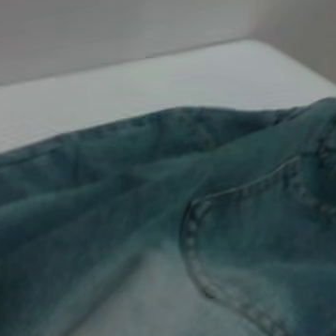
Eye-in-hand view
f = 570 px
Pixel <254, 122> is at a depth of 17 in.
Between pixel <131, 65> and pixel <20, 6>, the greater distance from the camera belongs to pixel <131, 65>.
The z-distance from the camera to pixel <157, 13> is 19 in.
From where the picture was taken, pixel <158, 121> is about 16 in away.
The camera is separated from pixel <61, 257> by 11 in.
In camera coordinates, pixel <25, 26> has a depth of 15 in.
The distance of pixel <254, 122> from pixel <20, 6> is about 7 in.
